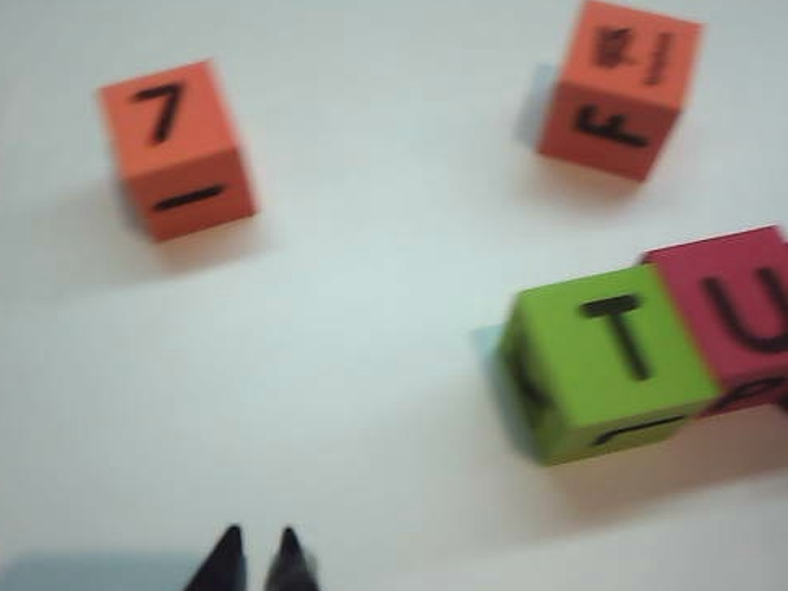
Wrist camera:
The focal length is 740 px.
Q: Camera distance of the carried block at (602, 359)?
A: 244 mm
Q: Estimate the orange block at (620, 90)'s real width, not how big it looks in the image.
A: 48 mm
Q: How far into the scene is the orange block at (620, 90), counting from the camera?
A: 302 mm
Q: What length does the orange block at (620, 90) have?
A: 68 mm
